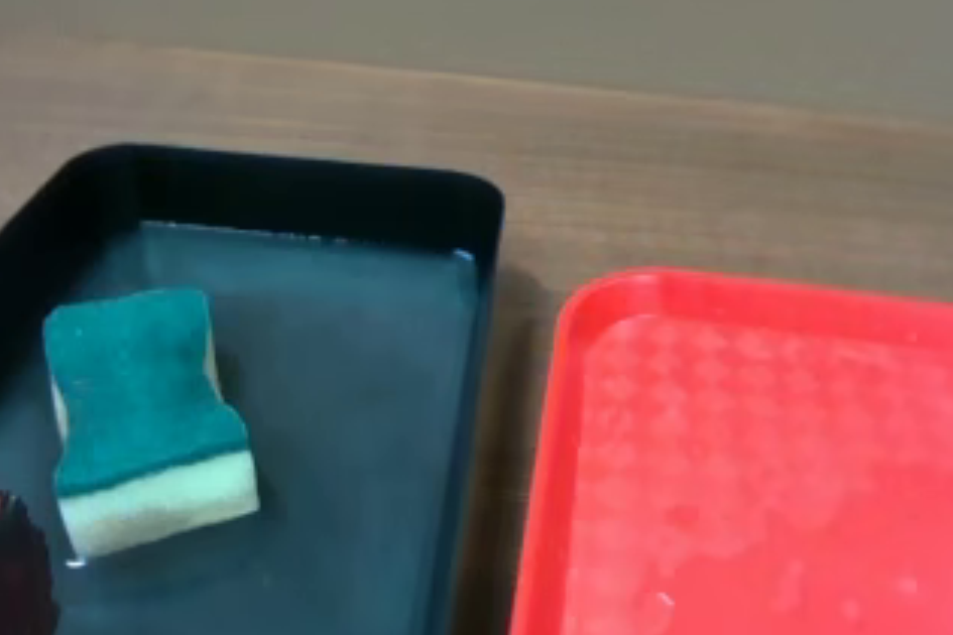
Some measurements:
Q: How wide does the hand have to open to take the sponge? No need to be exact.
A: 2 inches
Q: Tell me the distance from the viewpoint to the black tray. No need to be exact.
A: 11 inches
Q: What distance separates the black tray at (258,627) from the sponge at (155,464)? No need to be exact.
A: 2 inches
